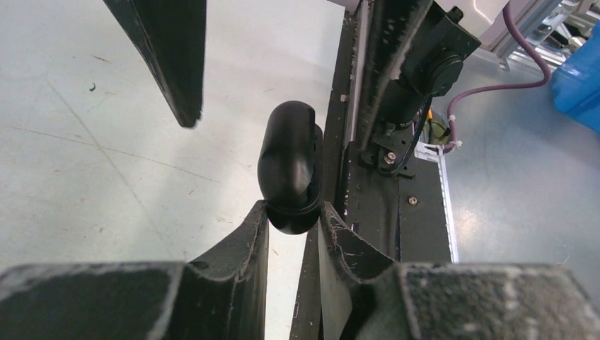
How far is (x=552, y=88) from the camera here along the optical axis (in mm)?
582

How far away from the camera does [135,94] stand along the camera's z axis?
324 mm

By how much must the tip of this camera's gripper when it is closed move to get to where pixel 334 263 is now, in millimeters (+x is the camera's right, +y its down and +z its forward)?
(11, 7, -70)

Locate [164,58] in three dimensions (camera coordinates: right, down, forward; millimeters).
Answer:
(-59, -48, 130)

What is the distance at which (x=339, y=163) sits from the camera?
35.8 centimetres

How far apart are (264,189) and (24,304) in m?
0.095

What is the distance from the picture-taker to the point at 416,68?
0.296 meters

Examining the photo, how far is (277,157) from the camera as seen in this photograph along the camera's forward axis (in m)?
0.127

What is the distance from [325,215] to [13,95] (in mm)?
339

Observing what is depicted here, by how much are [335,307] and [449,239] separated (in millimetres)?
292

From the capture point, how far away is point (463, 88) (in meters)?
0.506

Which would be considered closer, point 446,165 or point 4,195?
point 4,195

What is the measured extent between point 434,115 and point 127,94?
1.298 ft

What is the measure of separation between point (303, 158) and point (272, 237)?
0.547 feet

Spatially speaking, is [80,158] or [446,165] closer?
[80,158]

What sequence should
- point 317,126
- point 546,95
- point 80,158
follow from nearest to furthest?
point 317,126
point 80,158
point 546,95

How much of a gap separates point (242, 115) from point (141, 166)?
4.78 inches

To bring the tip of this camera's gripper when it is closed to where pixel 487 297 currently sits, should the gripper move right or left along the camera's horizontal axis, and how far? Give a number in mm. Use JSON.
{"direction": "right", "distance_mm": 22}

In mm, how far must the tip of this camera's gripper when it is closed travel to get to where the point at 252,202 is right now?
151

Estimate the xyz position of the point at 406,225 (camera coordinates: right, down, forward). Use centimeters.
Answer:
(10.9, 5.7, 31.8)

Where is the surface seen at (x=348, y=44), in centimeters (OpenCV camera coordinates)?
(7.6, -20.6, 49.5)

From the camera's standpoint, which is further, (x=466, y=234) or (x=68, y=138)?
(x=466, y=234)

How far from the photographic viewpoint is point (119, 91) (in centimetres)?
32.1

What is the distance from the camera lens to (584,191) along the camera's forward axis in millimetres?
437

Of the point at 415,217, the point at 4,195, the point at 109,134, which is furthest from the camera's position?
the point at 415,217

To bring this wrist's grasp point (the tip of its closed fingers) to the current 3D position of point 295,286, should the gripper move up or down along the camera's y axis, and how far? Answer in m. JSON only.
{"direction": "down", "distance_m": 0.081}

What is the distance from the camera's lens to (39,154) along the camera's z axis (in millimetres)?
262
